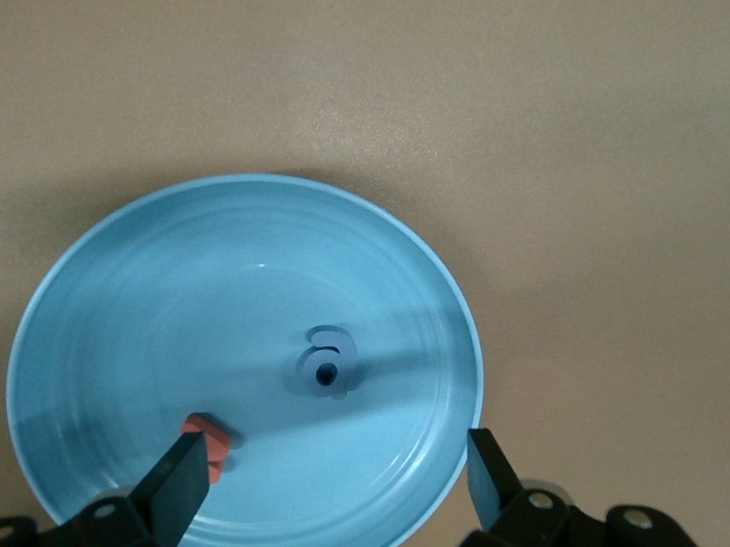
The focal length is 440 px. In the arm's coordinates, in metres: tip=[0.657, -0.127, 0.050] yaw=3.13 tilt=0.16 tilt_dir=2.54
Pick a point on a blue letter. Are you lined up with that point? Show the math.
Blue letter: at (330, 365)
Where the gripper would land: (330, 384)
Offset right in the picture ≈ 0.001 m
Offset up in the picture ≈ 0.008 m
Picture right, in the arm's axes = (cos(yaw), sin(yaw)) = (cos(3.13), sin(3.13)) = (-1.000, 0.012)
Picture up, in the arm's axes = (-sin(yaw), cos(yaw)) = (-0.012, -1.000)
Move = offset right × picture right + offset up × picture up = 0.001 × (-1.000, 0.012) + 0.008 × (-0.012, -1.000) = (-0.001, -0.008) m
Goal = tip + move = (0.657, -0.127) + (-0.001, -0.008) = (0.656, -0.135) m
Length of the move = √((-0.001)² + (-0.008)²) = 0.008 m
Lined up (within 0.02 m)? 0.008 < 0.02, so yes
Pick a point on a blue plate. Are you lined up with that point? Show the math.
Blue plate: at (171, 298)
Where the gripper would land: (330, 384)
Offset right in the picture ≈ -0.069 m
Offset up in the picture ≈ 0.043 m
Picture right, in the arm's axes = (cos(yaw), sin(yaw)) = (cos(3.13), sin(3.13)) = (-1.000, 0.012)
Picture up, in the arm's axes = (-sin(yaw), cos(yaw)) = (-0.012, -1.000)
Move = offset right × picture right + offset up × picture up = -0.069 × (-1.000, 0.012) + 0.043 × (-0.012, -1.000) = (0.068, -0.044) m
Goal = tip + move = (0.657, -0.127) + (0.068, -0.044) = (0.725, -0.171) m
Length of the move = √(0.068² + (-0.044)²) = 0.081 m
Lined up (within 0.02 m)? 0.081 ≥ 0.02, so no
